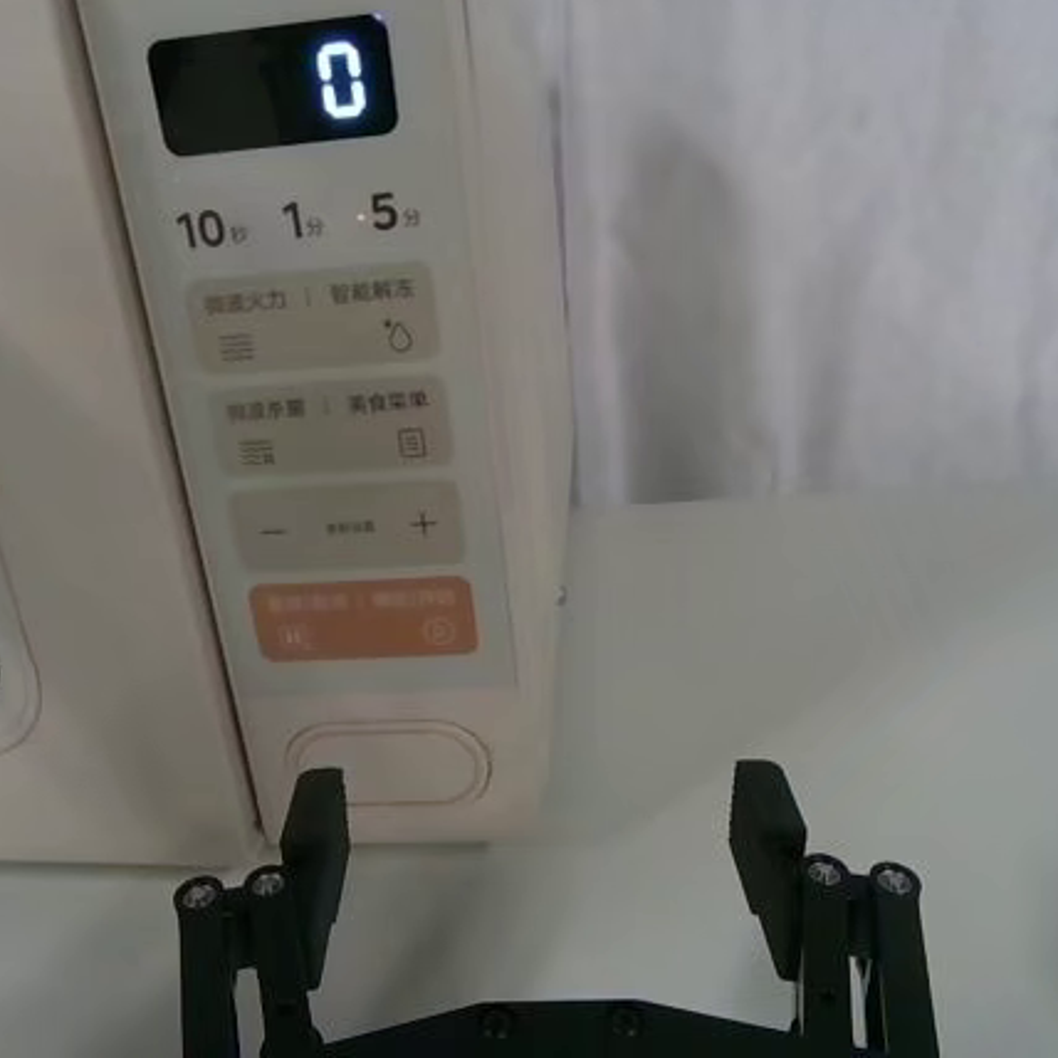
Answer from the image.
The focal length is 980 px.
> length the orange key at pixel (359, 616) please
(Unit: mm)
I'd say 58 millimetres.
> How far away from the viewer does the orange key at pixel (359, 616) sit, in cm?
25.2 centimetres, roughly.
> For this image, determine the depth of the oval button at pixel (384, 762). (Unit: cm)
Estimated at 26.9 centimetres.
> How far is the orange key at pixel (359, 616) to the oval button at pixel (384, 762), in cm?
Around 4.7 centimetres, point to point.
